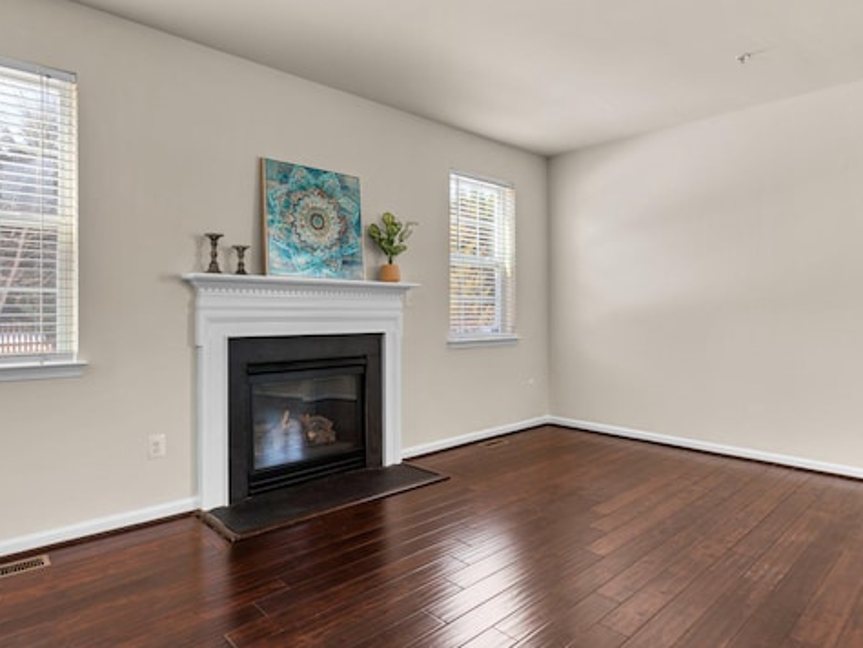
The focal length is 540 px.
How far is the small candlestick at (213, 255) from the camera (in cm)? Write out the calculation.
Endpoints: (214, 232), (214, 273)
True span: about 23.1 cm
Apparent span = 273 - 232 = 41 px
Distance = focal length * true span / apparent span = 540 * 23.1 / 41 = 304.2 cm
